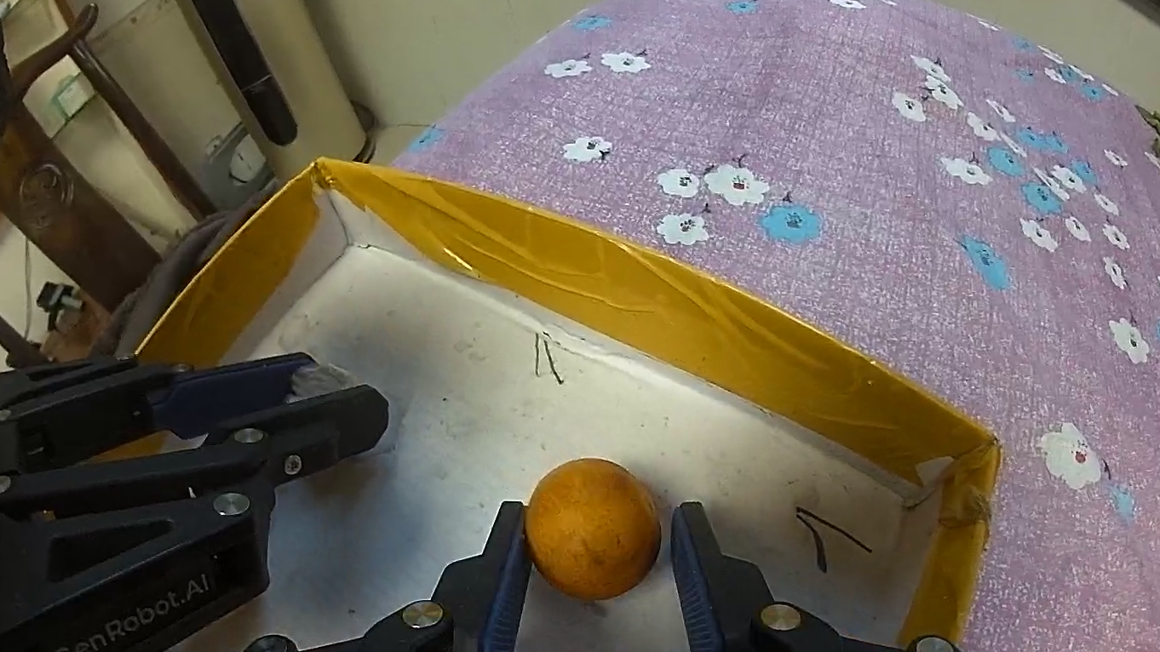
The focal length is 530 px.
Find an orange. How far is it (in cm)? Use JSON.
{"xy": [594, 534], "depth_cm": 10.1}
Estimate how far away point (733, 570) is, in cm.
9.2
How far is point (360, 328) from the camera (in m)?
0.169
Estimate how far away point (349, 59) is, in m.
1.432
